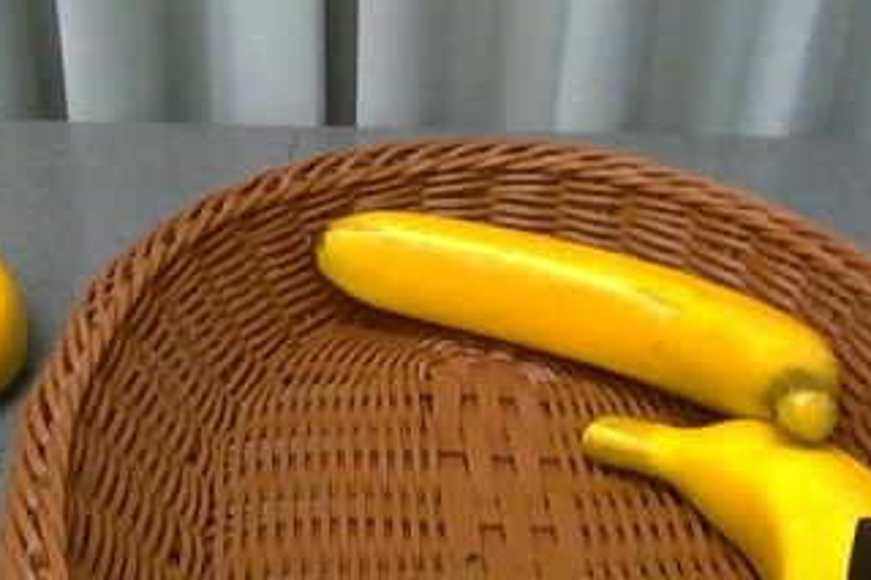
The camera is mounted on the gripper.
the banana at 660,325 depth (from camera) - 35.5 cm
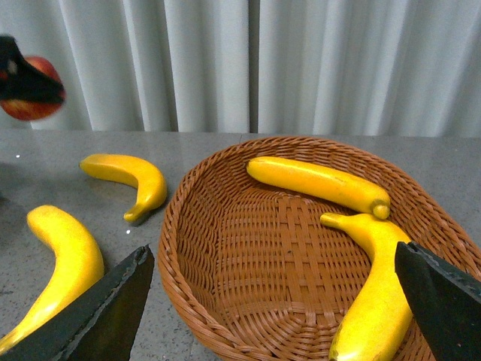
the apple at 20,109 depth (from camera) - 33.5 cm
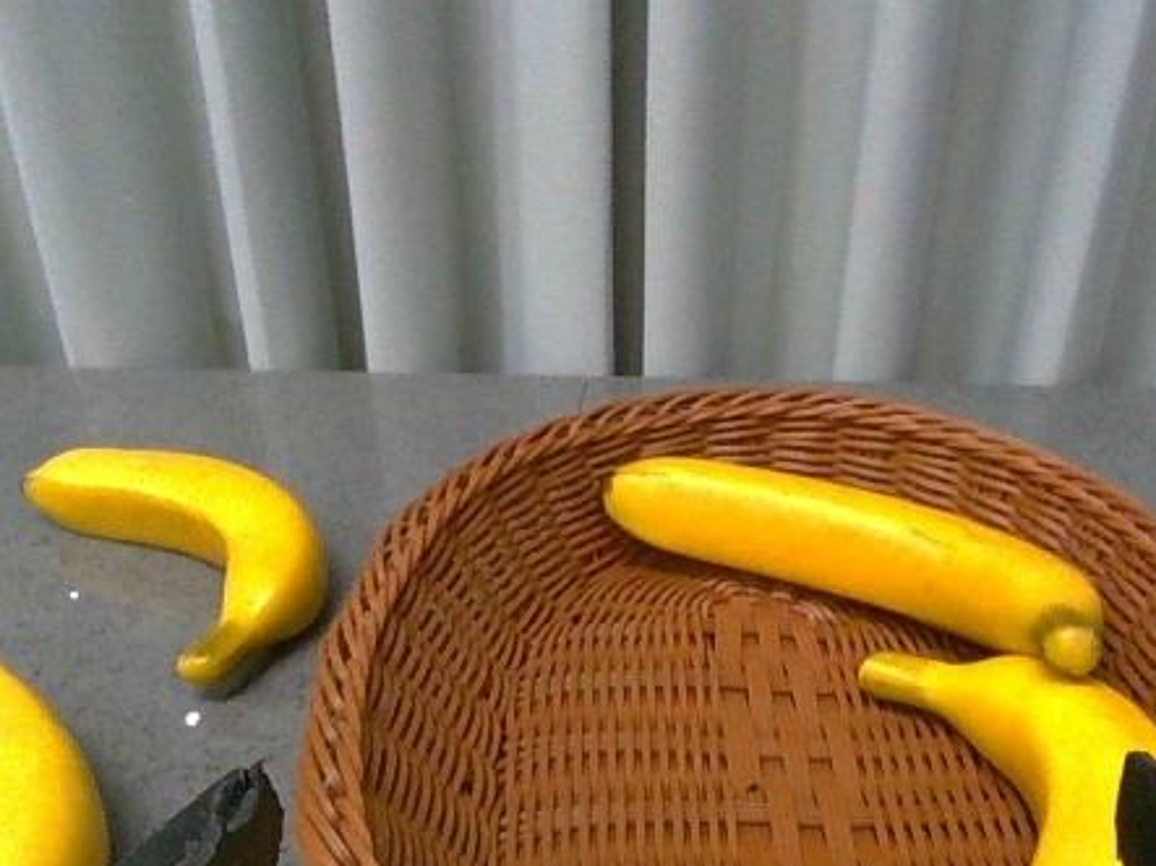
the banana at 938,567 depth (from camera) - 35.5 cm
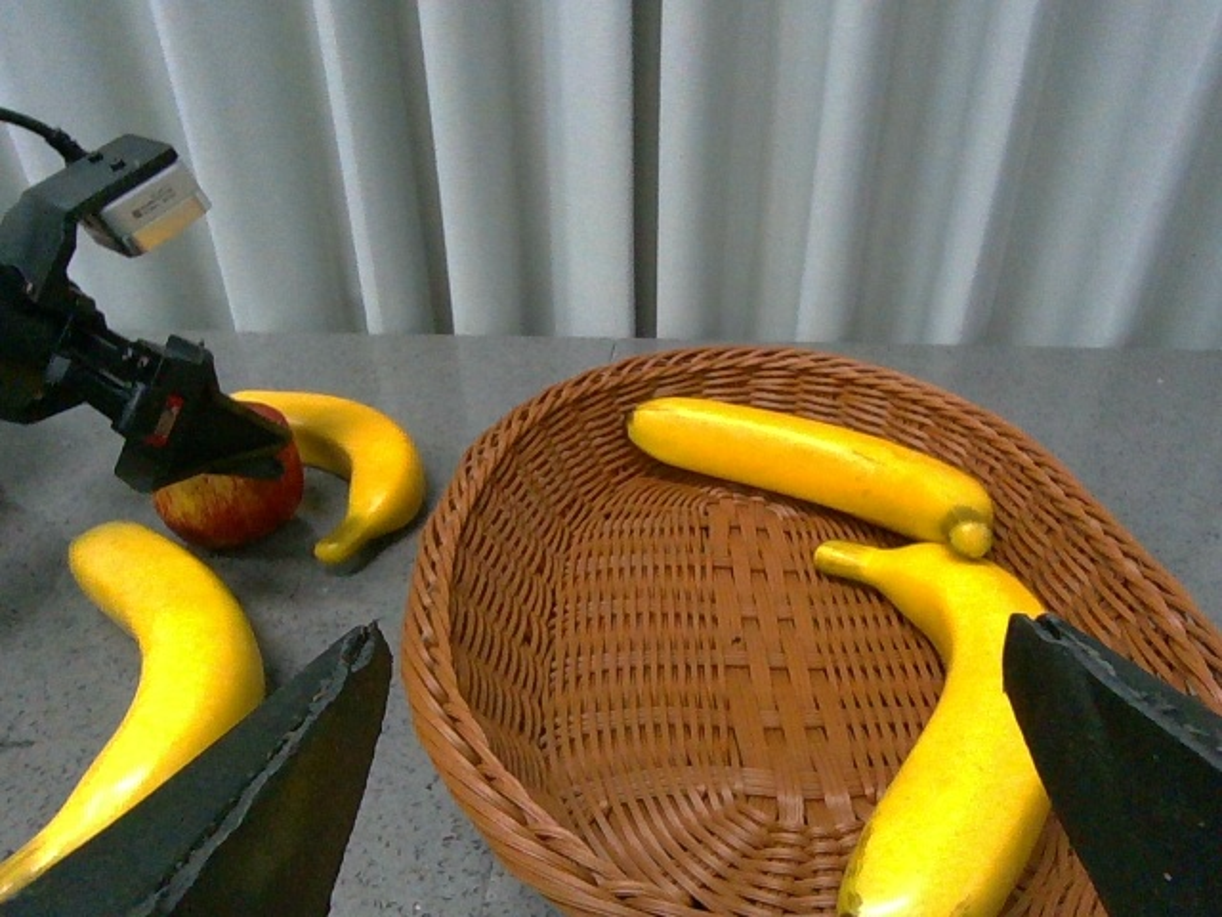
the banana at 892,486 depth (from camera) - 34.8 cm
